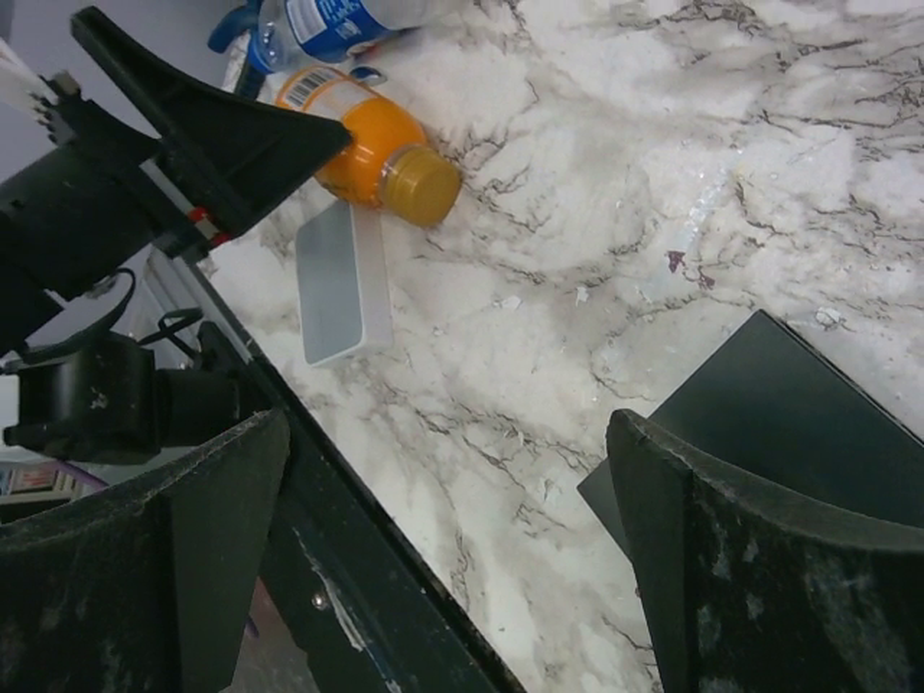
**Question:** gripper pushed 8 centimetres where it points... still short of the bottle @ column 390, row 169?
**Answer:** yes

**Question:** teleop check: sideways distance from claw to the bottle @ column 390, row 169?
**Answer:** 3.4 centimetres to the left

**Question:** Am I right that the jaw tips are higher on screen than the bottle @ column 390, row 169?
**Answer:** no

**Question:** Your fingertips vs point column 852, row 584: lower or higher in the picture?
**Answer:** higher

